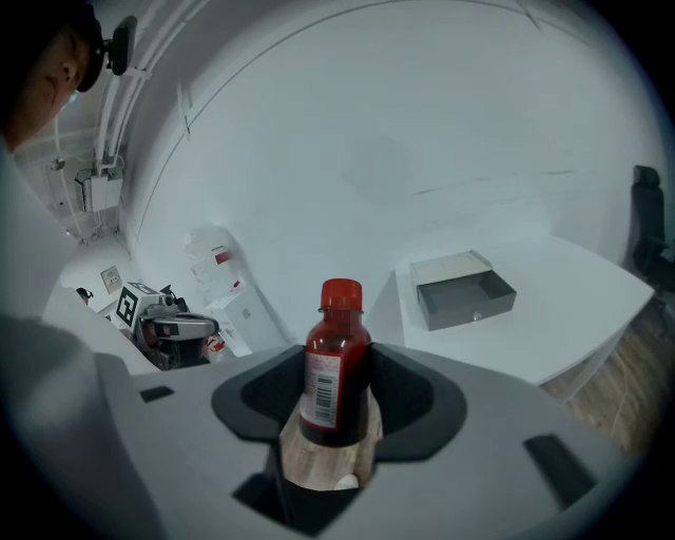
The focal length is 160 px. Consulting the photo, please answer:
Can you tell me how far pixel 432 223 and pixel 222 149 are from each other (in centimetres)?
114.0

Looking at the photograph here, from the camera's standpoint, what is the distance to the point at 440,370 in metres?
0.06

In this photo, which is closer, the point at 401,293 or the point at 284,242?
the point at 401,293

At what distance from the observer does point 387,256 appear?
2.262 ft

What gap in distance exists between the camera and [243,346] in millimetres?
823

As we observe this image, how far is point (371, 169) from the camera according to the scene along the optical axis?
22.14 inches

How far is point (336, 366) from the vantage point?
0.09 m

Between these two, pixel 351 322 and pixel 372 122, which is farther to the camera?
pixel 372 122

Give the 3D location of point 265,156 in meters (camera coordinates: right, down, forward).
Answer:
(-0.346, -0.528, 0.622)

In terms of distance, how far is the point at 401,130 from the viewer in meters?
0.47

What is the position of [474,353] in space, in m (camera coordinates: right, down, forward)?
(0.266, 0.168, 0.233)

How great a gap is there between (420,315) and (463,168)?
0.58 metres

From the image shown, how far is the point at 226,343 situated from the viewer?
880 mm

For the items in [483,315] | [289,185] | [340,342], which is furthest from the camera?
[289,185]

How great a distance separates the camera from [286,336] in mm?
1084

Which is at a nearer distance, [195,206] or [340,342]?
[340,342]

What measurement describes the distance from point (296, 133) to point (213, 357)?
4.872 feet

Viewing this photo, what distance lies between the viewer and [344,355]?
9.3cm

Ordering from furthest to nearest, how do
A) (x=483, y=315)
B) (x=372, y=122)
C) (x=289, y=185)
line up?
(x=289, y=185) > (x=372, y=122) > (x=483, y=315)

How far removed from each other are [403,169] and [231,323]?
110.3 cm

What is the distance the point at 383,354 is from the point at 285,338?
1.18 m

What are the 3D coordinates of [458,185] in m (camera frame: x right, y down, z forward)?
(0.469, -0.326, 0.495)

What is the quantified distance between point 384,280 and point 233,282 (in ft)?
2.83
